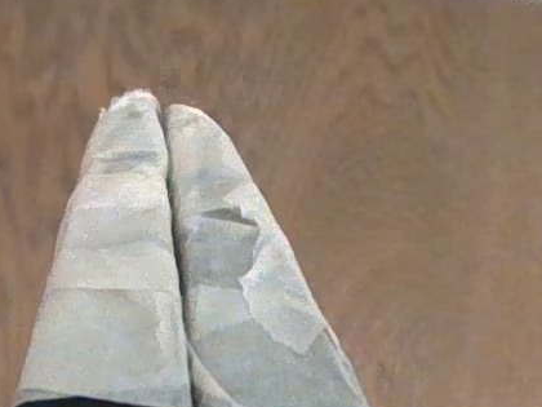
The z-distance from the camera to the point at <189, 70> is 23.1 in.
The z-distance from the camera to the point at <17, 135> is 21.9 in.
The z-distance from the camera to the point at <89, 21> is 22.5 in.
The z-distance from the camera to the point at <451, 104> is 24.8 in.
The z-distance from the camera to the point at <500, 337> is 24.8 in.
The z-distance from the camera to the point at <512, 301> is 25.0 in.
